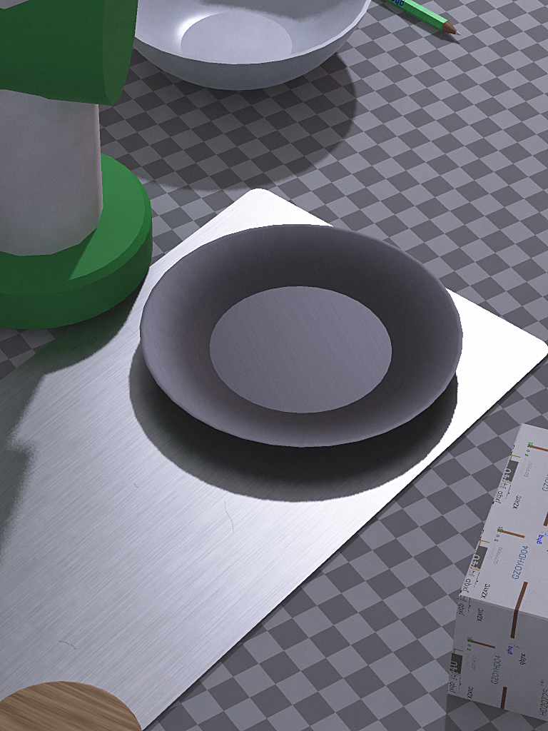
[INFO] distance from the surface at [142, 574] to the plate @ [301, 335]: 0.20 m.
[INFO] the surface at [207, 39] distance to camera: 1.54 m.
[INFO] the plate @ [301, 335] camera depth: 1.33 m.
[INFO] the surface at [474, 338] distance from lens: 1.34 m.
[INFO] estimated depth of the surface at [141, 36]: 1.52 m.
[INFO] the surface at [68, 230] depth value: 1.33 m.
[INFO] camera range gap the surface at [376, 193] over the surface at [142, 574]: 0.23 m.
